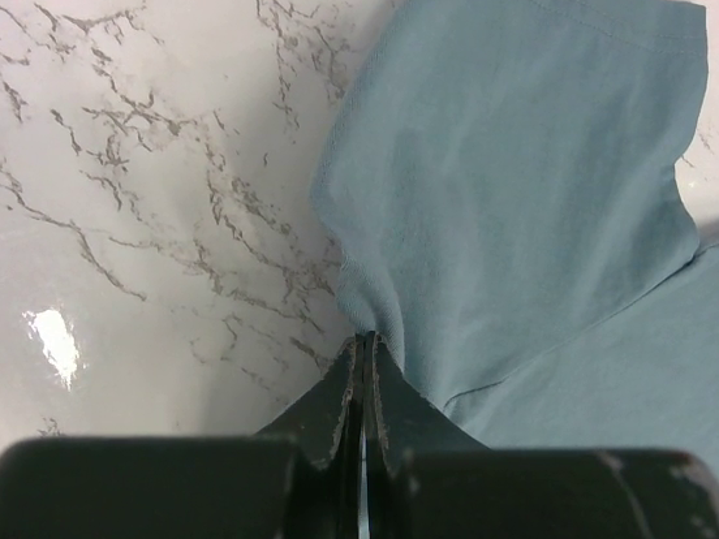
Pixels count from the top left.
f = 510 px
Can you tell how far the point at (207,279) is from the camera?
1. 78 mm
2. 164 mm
2
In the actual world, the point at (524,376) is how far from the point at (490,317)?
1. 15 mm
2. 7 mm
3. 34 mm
3
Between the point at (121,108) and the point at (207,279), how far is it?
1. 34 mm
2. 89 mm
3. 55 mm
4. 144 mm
3
